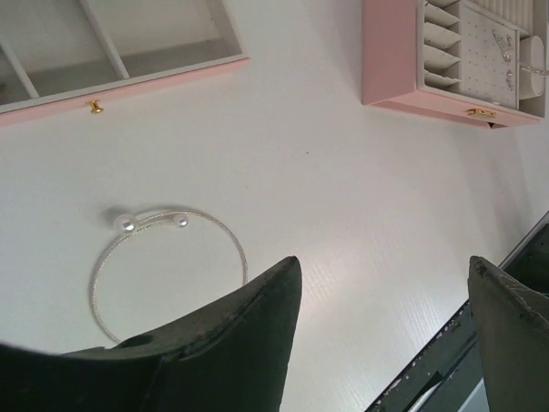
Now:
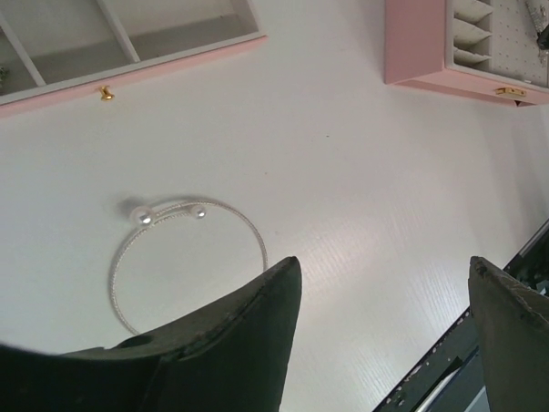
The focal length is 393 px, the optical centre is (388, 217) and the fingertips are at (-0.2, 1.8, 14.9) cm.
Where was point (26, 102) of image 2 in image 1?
[20, 112]
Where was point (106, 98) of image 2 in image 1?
[96, 111]
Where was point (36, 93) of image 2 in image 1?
[30, 104]
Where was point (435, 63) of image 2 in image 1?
[408, 85]
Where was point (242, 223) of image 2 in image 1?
[223, 233]
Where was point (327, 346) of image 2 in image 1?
[306, 357]
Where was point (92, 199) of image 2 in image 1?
[77, 206]
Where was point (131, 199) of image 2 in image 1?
[116, 207]
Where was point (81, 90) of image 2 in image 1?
[72, 103]
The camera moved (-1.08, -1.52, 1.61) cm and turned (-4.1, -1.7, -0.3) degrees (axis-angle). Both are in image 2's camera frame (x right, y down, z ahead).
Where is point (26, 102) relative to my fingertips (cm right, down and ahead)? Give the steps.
Match in image 1: (20, 112)
Lens distortion: small
With the camera's turn undone = (20, 112) rotated by (4.1, 1.7, 0.3) degrees = (34, 83)
Shift in y = 83 - 102 = -19 px
Pixels from centre = 83 - 217 = -134 px
Depth = (focal length * move down - pixels from centre * move ahead) / shift = (393 * (-1.52) - (-134) * 1.61) / (-19) = (-597.36 - (-215.74)) / (-19) = -381.62 / (-19) = 20.1 cm
Right of the camera ~ -18.7 cm
Down from the camera ~ -5.9 cm
Offset = (right, down, depth) - fingertips = (-18.7, -5.9, 20.1) - (-0.2, 1.8, 14.9) = (-18.5, -7.7, 5.2) cm
Would closing now pinch that exact spot? no
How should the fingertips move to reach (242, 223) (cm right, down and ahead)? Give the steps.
Match in image 1: (223, 233)
Lens distortion: small
With the camera's turn undone = (223, 233) rotated by (4.1, 1.7, 0.3) degrees = (237, 204)
Shift in y = 204 - 223 = -19 px
Pixels from centre = 204 - 217 = -13 px
Depth = (focal length * move down - pixels from centre * move ahead) / shift = (393 * (-1.52) - (-13) * 1.61) / (-19) = (-597.36 - (-20.93)) / (-19) = -576.43 / (-19) = 30.3 cm
Right of the camera = (x - centre x) * depth / focal length = (242 - 388) * 30.3 / 393 = -11.3 cm
Down from the camera = (y - centre y) * depth / focal length = (223 - 217) * 30.3 / 393 = 0.5 cm
Offset = (right, down, depth) - fingertips = (-11.3, 0.5, 30.3) - (-0.2, 1.8, 14.9) = (-11.1, -1.3, 15.4) cm
Would closing now pinch that exact spot? no
